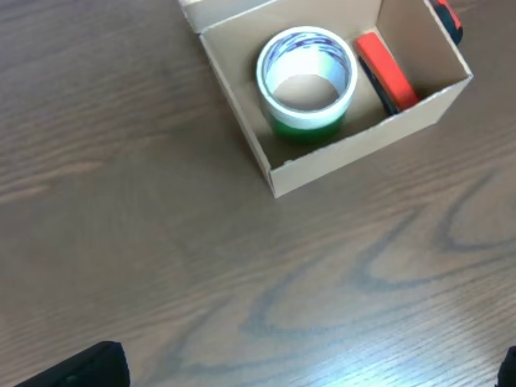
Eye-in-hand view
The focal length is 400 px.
Q: Approaching the white tape roll: gripper down or up in the image?
A: up
Q: Which sideways direction should the gripper take to stay clear of the box at [235, 24]?
A: right
Q: What's the vertical direction in the image for the gripper to retreat from the box at [235, 24]?
A: down
